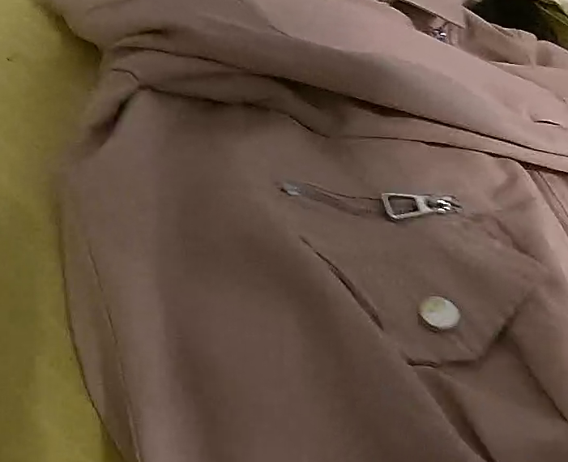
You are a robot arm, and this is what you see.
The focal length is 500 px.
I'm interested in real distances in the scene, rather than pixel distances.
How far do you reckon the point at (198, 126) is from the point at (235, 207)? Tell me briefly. approx 2.1 inches
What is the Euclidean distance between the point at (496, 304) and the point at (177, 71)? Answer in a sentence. I get 6.6 inches.
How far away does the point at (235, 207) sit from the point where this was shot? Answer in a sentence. Its depth is about 6.9 inches.
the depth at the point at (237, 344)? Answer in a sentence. The point at (237, 344) sits about 5.6 inches away.
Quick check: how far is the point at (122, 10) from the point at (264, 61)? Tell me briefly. roughly 2.9 inches
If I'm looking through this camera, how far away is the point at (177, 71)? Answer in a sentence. I'd say 8.3 inches.
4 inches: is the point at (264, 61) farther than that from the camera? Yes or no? yes
